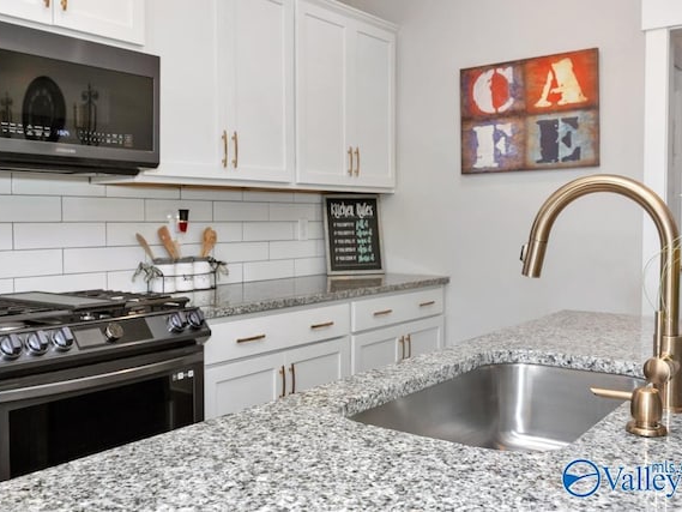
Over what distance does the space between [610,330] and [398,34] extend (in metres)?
2.50

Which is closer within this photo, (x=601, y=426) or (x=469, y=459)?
(x=469, y=459)

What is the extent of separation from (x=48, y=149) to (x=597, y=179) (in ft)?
5.66

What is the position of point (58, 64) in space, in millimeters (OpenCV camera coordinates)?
(-887, -602, 2190)

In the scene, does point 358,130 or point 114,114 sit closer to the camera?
point 114,114

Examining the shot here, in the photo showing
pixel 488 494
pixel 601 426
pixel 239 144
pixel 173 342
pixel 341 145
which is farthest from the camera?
pixel 341 145

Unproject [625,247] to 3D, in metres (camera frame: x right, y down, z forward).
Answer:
(1.30, -0.04, 3.25)

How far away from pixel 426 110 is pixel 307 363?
1.65 m

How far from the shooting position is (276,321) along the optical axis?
2728 millimetres

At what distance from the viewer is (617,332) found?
1.87m

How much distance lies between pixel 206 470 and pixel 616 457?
51cm

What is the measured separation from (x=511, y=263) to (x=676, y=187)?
3.24 feet

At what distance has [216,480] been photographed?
82 centimetres

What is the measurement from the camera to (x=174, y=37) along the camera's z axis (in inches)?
104

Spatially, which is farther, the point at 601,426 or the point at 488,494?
the point at 601,426

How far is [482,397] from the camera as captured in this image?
156cm

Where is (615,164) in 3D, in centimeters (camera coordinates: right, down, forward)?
(125, -42, 324)

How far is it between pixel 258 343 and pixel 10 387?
3.26 ft

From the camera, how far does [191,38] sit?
2706 millimetres

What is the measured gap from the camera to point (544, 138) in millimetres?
3409

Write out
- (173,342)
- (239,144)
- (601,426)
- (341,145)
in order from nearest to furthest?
(601,426), (173,342), (239,144), (341,145)

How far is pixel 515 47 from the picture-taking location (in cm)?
351

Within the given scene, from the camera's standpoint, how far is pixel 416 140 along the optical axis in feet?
12.7
